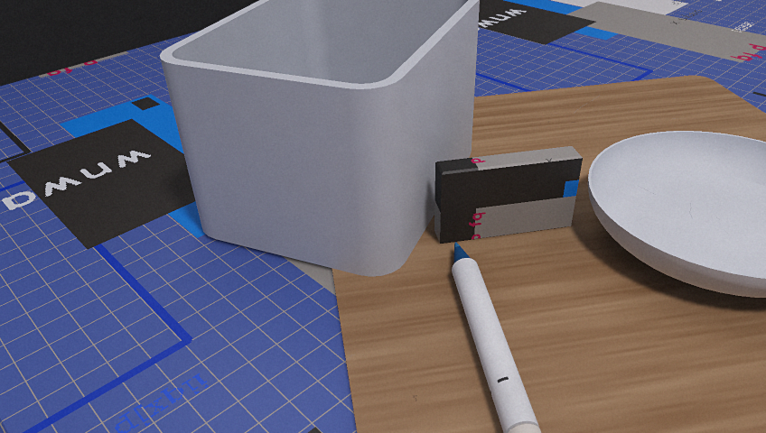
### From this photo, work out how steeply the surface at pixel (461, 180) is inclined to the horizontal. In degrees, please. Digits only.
90

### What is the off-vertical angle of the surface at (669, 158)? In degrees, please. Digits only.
40

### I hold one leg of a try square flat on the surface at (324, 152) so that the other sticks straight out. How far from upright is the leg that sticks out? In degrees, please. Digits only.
90

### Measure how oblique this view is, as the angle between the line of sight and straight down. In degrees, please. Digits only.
55

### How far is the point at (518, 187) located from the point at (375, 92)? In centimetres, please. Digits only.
8

